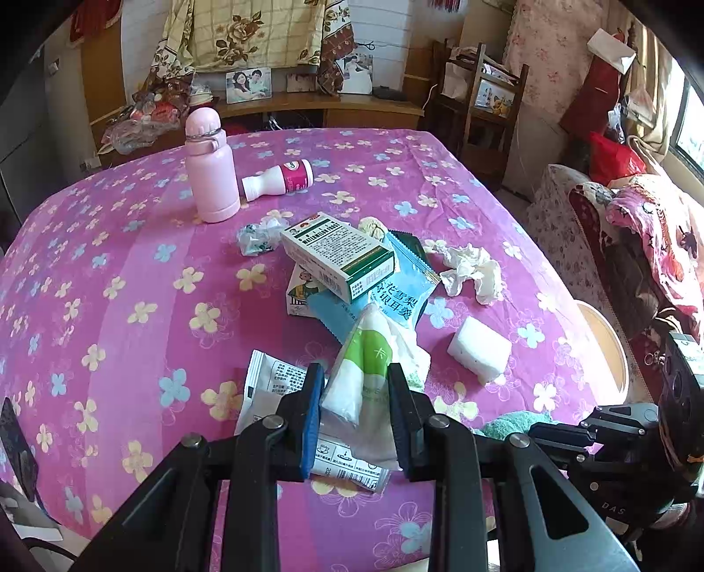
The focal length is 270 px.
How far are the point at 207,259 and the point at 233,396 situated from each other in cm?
18.4

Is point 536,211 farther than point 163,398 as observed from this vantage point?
Yes

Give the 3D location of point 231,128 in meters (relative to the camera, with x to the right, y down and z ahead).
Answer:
(-0.635, -0.919, 1.108)

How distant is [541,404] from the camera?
0.224 metres

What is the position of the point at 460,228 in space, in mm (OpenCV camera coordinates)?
(172, -116, 392)

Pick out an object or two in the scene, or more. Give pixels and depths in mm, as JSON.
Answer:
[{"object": "tabletop", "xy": [131, 273], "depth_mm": 280}, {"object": "pink label", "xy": [296, 176], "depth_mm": 375}, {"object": "green-and-white tissue packet", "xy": [367, 365], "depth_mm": 122}]

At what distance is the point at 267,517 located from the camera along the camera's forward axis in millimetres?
45

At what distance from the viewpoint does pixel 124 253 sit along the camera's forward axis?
0.989 feet

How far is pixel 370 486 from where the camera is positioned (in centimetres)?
17.2

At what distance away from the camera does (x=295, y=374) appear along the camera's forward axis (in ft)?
0.688

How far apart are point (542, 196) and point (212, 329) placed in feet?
3.836

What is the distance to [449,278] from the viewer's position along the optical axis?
30.5 cm

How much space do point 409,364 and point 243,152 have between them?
60.3cm

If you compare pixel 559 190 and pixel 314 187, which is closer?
pixel 314 187

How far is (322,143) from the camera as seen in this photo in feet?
1.844

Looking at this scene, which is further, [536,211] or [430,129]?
[430,129]

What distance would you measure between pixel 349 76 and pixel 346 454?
69.20 inches

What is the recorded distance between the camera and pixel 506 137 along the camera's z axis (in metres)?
1.189
